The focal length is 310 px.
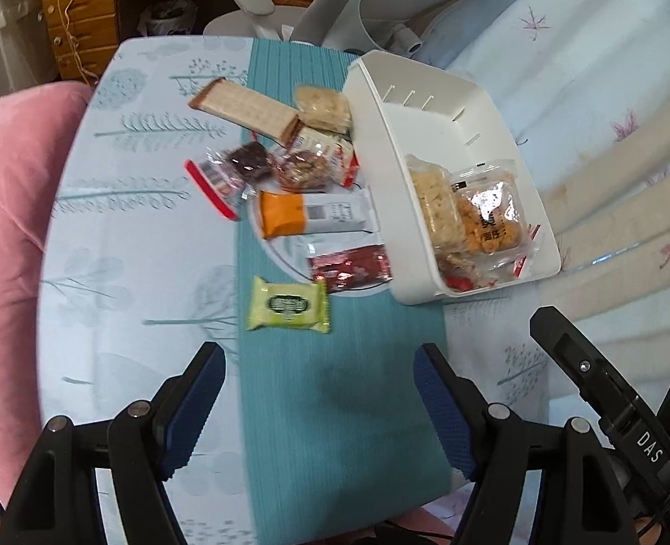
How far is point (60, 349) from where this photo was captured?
190mm

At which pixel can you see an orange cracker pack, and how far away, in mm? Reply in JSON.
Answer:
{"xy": [489, 224], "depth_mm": 312}

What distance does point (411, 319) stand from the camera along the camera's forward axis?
0.326 meters

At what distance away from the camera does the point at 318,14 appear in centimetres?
41.1

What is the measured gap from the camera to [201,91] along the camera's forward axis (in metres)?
0.301

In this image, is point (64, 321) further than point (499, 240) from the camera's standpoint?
No

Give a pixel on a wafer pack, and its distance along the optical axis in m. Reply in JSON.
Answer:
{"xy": [243, 106], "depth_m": 0.311}

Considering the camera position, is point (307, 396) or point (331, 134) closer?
point (307, 396)

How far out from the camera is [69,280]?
210 mm

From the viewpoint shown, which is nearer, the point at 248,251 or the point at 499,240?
the point at 248,251

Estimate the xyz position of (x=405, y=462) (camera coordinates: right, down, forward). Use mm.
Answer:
(78, 201, 278)

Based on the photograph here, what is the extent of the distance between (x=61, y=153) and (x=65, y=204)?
0.317 metres

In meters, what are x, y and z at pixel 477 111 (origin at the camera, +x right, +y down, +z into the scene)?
(0.237, -0.260, 0.420)

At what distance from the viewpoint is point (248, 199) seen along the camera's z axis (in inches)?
11.67

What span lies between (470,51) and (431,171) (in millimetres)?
397

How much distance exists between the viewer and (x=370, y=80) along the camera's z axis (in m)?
0.292

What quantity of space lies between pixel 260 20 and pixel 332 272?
49.3 centimetres

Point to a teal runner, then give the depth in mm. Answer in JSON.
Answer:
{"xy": [338, 409], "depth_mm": 271}

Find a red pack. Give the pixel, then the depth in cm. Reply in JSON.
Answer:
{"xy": [351, 267], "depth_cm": 30.1}

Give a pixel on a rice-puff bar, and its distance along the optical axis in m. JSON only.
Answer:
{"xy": [436, 206], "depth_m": 0.299}

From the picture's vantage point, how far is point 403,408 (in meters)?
0.294

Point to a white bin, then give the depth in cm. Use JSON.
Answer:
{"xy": [423, 93], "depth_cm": 40.3}

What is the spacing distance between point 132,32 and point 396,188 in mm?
1358
